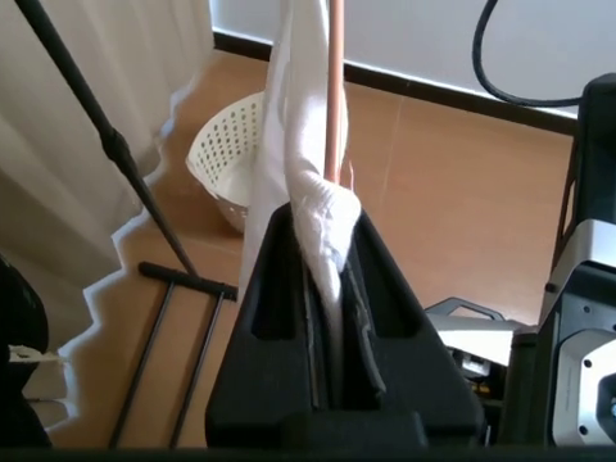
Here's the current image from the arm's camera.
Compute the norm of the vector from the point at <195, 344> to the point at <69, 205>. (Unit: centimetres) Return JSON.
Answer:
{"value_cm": 55.8}
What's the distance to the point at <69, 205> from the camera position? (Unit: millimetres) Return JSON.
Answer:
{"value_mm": 949}
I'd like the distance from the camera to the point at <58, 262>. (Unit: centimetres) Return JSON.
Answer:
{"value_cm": 97.8}
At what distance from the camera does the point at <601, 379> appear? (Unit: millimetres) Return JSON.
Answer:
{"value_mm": 393}
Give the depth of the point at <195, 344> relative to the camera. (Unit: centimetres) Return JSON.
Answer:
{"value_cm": 126.1}
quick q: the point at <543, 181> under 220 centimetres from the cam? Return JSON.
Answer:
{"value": true}
